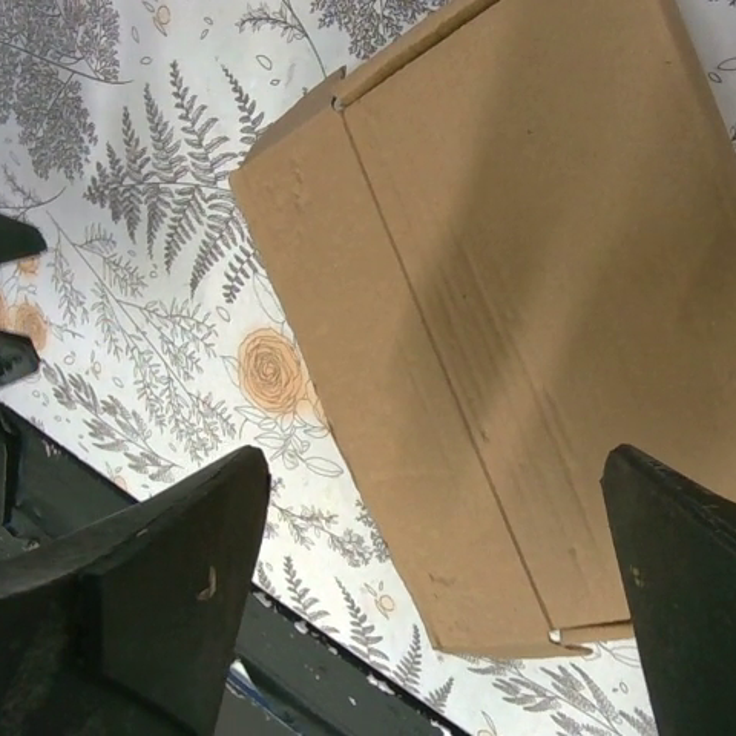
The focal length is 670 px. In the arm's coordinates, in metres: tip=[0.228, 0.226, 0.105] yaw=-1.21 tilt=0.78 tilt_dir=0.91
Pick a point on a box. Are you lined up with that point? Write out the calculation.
Box: pixel (492, 192)
Spot straight below the gripper: (515, 403)
Gap right in the image ≈ -0.007 m
Gap up in the image ≈ 0.059 m
Image right, in the arm's axes = (cos(yaw), sin(yaw)) = (cos(-1.21), sin(-1.21)) = (0.353, -0.936)
Image up, in the arm's axes = (-sin(yaw), cos(yaw)) = (0.936, 0.353)
Move = gap right * image right + gap up * image up = -0.007 * (0.353, -0.936) + 0.059 * (0.936, 0.353) = (0.053, 0.027) m
Goal = tip + move = (0.228, 0.226) + (0.053, 0.027) = (0.281, 0.253) m
Length of the move = sqrt(0.053^2 + 0.027^2) = 0.059 m
Lined up (within 0.02 m)? 0.059 >= 0.02, so no
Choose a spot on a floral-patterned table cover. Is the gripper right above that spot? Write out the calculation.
Floral-patterned table cover: pixel (77, 111)
Spot straight below the gripper: (515, 403)
Gap right in the image ≈ -0.245 m
Gap up in the image ≈ 0.105 m
Image right, in the arm's axes = (cos(yaw), sin(yaw)) = (cos(-1.21), sin(-1.21)) = (0.353, -0.936)
Image up, in the arm's axes = (-sin(yaw), cos(yaw)) = (0.936, 0.353)
Move = gap right * image right + gap up * image up = -0.245 * (0.353, -0.936) + 0.105 * (0.936, 0.353) = (0.012, 0.266) m
Goal = tip + move = (0.228, 0.226) + (0.012, 0.266) = (0.240, 0.492) m
Length of the move = sqrt(0.012^2 + 0.266^2) = 0.266 m
Lined up (within 0.02 m)? 0.266 >= 0.02, so no
